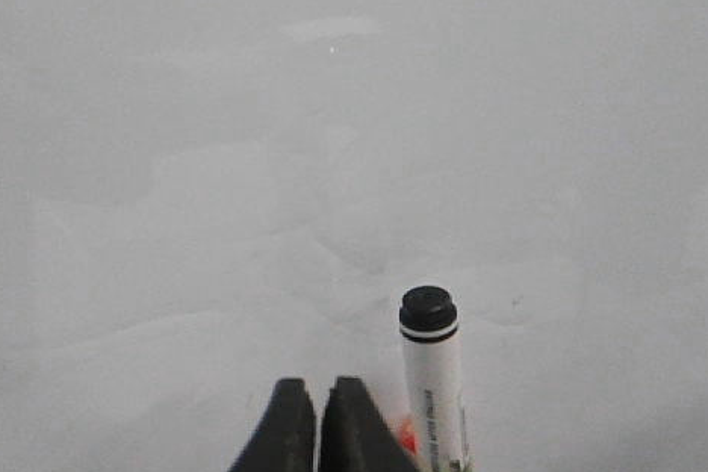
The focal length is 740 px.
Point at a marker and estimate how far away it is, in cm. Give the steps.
Position in the image: (433, 394)
Edge pixels: (410, 408), (463, 404)
Size in pixels = √((463 − 410)² + (408 − 404)²) = 53 px
Actual size ≈ 1.5 cm
Depth = focal length × actual size ÷ size in pixels = 740 × 1.5 ÷ 53 = 20.9 cm
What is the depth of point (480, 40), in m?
0.20
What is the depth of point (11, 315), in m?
0.17
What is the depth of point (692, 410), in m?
0.30
